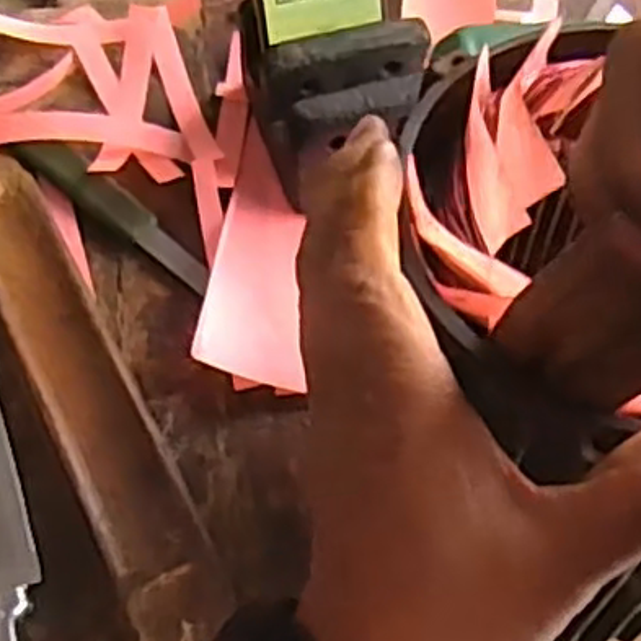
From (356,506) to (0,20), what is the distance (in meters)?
0.506

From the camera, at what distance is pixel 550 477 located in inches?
11.21

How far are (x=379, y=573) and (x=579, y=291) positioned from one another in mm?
93

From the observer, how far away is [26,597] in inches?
18.57

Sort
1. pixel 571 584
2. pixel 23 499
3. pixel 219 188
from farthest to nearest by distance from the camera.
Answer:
pixel 219 188 > pixel 23 499 > pixel 571 584

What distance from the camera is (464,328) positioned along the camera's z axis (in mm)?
287

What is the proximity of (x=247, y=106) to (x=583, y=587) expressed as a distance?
45.4 cm

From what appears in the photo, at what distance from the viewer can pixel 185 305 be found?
1.864 feet

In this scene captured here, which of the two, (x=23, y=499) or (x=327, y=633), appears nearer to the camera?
(x=327, y=633)

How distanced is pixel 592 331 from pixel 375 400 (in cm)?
6.2

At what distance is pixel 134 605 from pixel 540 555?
0.256m

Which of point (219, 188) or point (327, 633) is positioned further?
point (219, 188)

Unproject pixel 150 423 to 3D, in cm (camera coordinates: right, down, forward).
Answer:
(-8.7, 5.3, 51.9)

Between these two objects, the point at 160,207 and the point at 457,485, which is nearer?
the point at 457,485

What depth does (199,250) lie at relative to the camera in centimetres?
57.9

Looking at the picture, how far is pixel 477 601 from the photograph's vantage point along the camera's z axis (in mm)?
264

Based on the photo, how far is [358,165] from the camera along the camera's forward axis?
0.995ft

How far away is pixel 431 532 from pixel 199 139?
1.331ft

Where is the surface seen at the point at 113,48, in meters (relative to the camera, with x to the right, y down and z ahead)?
(-0.136, -0.179, 0.656)

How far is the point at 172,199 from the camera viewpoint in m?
0.592

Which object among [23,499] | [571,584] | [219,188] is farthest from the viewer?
[219,188]

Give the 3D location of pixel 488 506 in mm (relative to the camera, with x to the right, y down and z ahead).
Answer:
(45, 50, 267)

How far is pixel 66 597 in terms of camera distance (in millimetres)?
481
